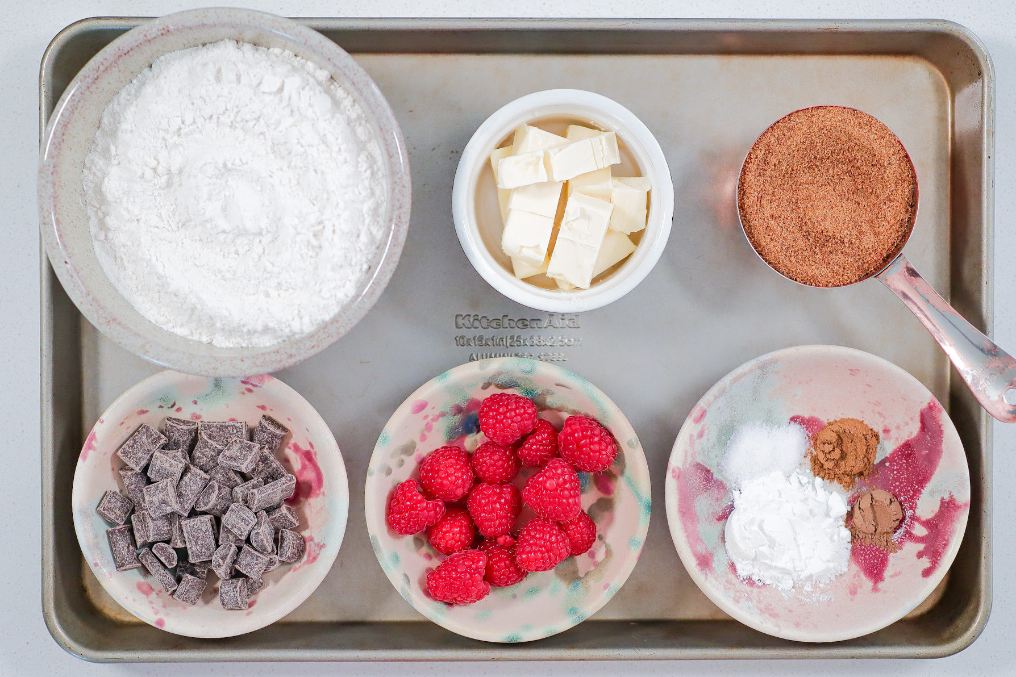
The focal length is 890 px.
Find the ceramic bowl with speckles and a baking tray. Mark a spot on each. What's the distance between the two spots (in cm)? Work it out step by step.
Ceramic bowl with speckles: pixel (80, 139), depth ≈ 33.2 cm
Baking tray: pixel (594, 345), depth ≈ 39.0 cm
Offset in the image plane ≈ 21.3 cm
Depth offset = 39.0 - 33.2 = 5.8 cm
Straight-line distance = √(offset in the image plane² + depth offset²) = √(21.3² + 5.8²) = 22.1 cm
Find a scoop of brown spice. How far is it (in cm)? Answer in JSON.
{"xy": [843, 451], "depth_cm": 38.7}
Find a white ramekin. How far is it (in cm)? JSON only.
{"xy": [602, 120], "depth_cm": 36.1}
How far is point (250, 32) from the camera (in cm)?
33.2
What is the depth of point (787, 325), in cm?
39.2
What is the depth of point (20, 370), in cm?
40.5
